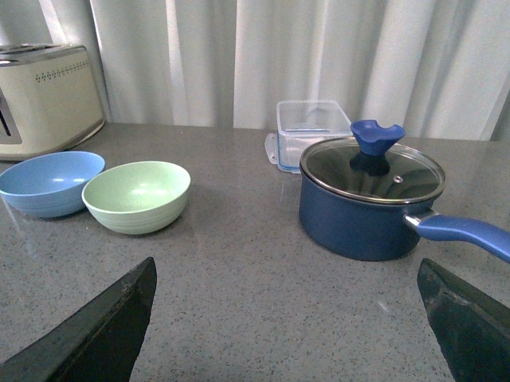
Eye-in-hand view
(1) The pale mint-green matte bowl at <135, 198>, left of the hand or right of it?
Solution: left
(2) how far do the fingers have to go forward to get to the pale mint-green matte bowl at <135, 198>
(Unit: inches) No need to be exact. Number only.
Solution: 13
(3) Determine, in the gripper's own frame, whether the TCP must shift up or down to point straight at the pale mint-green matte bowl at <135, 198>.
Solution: down
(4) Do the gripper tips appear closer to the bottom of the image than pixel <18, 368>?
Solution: no
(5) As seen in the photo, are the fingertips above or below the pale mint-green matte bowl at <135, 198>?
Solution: below
